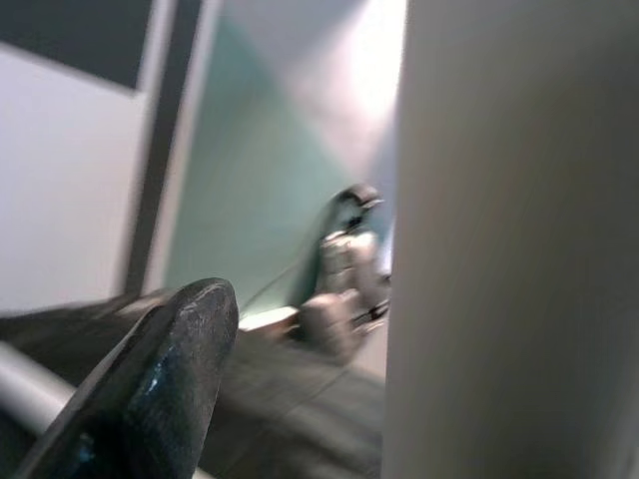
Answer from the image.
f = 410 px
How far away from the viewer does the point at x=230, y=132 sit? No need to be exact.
85 cm, roughly.
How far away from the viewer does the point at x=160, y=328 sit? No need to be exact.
7 cm, roughly.
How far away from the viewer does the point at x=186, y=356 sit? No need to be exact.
7 cm, roughly.
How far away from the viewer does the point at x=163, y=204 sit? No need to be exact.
77 cm, roughly.
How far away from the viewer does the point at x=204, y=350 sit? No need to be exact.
8 cm, roughly.
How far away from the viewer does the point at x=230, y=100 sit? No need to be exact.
83 cm, roughly.
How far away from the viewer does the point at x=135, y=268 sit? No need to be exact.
74 cm, roughly.
